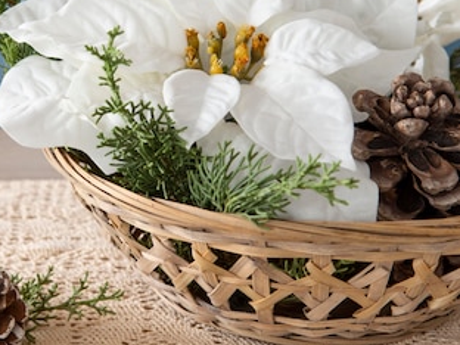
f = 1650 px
The 3D distance between the yellow flower center at 238,55 and the poinsettia petal at 96,24 comes to 2.7 inches.
Measured along its longest side, the yellow flower center is about 1.5 inches.
The camera depth at the poinsettia petal at 96,24 is 30.3 inches.
By my estimate, the yellow flower center is 30.0 inches from the camera.
